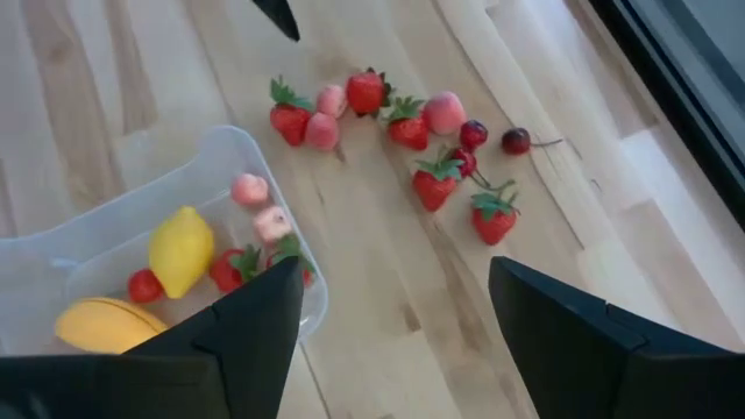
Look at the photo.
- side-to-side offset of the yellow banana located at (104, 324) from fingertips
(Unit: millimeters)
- 187mm to the left
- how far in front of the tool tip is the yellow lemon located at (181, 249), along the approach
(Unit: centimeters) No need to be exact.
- 13cm
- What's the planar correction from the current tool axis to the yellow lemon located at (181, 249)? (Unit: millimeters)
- 140mm to the left, 61mm down
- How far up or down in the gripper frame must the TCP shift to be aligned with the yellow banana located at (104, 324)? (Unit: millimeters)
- 104mm down
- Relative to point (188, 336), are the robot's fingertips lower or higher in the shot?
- higher
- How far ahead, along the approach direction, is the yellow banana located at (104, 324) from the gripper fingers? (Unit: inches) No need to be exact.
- 4in
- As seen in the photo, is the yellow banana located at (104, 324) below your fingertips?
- yes
